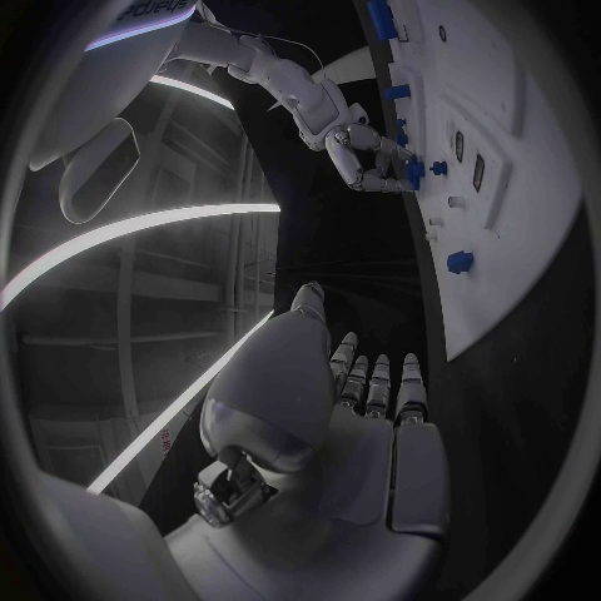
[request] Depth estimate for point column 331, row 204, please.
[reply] Point column 331, row 204 is at a depth of 1.30 meters.
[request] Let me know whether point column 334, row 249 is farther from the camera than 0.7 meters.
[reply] yes
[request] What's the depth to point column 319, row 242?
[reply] Point column 319, row 242 is at a depth of 1.27 meters.
